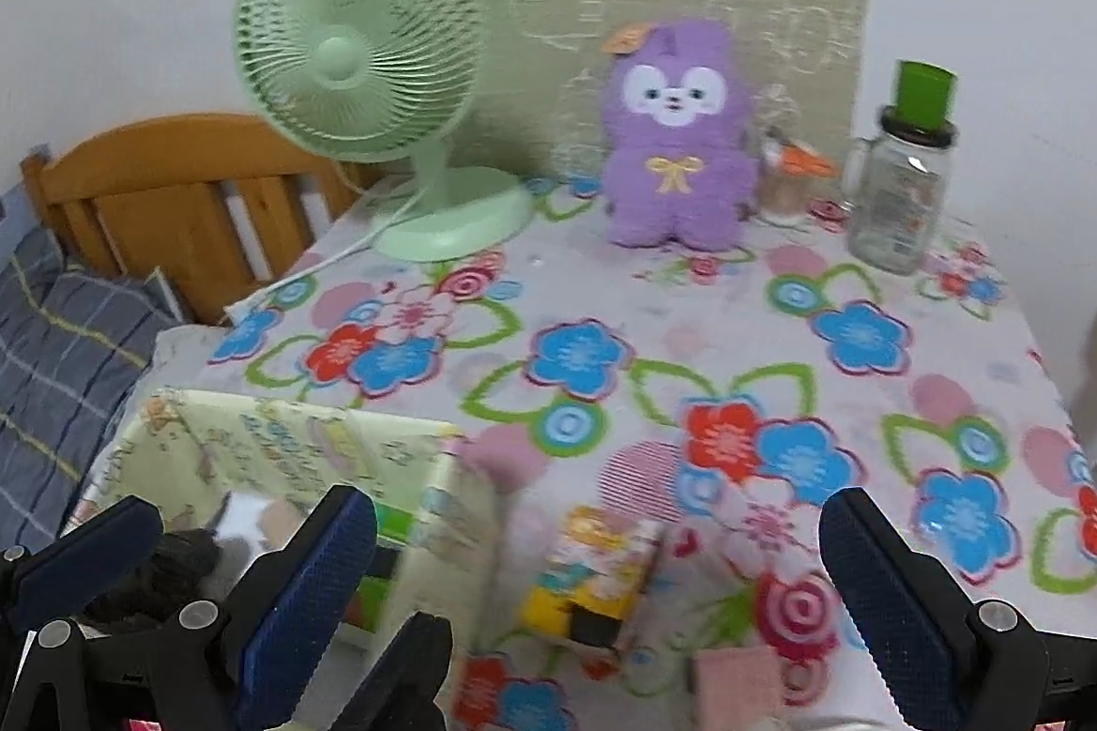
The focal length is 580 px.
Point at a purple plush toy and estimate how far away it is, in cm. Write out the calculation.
Pixel: (676, 107)
Edges: (609, 137), (744, 135)
Apparent size = sqrt((744 - 609)**2 + (137 - 135)**2) = 135 px
Actual size ~ 12.4 cm
Depth = focal length * actual size / apparent size = 580 * 12.4 / 135 = 53.3 cm
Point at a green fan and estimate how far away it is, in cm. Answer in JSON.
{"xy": [358, 14], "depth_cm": 34.7}
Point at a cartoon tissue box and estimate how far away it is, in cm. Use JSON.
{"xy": [592, 582], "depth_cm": 26.5}
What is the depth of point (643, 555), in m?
0.274
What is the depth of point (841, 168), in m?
0.586
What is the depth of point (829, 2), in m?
0.475
